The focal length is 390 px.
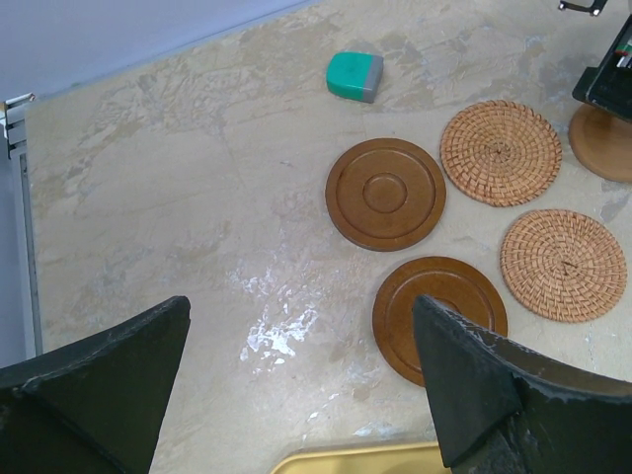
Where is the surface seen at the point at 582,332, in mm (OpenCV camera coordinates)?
(214, 75, 311)

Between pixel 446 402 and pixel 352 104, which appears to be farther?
pixel 352 104

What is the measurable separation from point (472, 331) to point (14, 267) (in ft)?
1.62

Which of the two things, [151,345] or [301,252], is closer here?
[151,345]

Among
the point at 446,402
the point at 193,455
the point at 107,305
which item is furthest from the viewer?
the point at 107,305

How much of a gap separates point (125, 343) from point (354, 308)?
0.26 metres

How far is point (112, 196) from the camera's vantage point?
1.321 ft

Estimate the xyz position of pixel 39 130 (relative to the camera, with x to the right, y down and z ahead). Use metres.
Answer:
(-0.326, -0.127, 0.439)

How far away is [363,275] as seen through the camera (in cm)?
34.6

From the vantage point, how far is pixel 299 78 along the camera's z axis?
411 mm

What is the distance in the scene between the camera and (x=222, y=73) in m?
0.43

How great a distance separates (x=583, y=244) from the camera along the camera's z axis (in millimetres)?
325

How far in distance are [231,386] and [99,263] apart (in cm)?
18.6

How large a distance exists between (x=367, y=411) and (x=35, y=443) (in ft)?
0.94

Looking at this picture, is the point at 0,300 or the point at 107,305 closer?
the point at 107,305

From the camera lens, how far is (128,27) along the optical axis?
42.7 cm

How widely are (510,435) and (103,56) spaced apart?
538mm

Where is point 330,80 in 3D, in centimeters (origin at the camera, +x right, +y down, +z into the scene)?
(0.9, -16.0, 38.3)

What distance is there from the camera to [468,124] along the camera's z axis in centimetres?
36.7

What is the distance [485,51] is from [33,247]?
522mm

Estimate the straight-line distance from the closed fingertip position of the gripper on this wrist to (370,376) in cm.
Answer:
20.3

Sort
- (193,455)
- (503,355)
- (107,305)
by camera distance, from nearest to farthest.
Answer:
(503,355)
(193,455)
(107,305)

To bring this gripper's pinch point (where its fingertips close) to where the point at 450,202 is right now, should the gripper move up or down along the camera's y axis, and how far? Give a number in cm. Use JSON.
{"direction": "up", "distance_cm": 5.9}

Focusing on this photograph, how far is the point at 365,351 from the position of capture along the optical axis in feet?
1.08

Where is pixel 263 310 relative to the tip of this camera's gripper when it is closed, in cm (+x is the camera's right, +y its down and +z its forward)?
(-4.4, 3.9, 20.1)

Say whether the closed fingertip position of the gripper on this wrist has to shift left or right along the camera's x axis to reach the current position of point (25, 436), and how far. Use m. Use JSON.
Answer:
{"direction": "left", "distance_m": 0.042}

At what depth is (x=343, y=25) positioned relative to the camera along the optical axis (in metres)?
0.42
